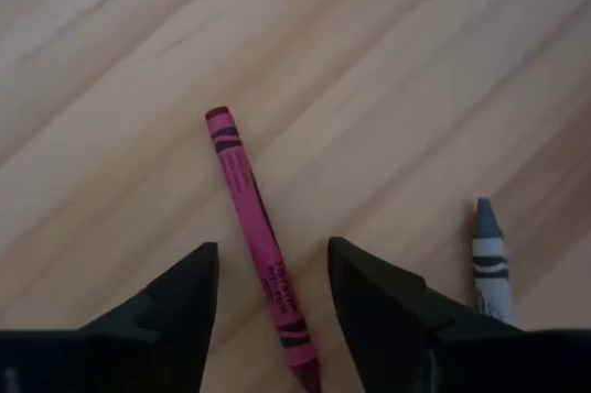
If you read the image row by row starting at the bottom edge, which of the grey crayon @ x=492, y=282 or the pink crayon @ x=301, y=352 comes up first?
the pink crayon

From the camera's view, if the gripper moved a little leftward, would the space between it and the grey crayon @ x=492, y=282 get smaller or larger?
larger

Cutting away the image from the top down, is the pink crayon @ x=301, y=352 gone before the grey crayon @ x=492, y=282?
no

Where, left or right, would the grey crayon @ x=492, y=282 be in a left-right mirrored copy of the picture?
left

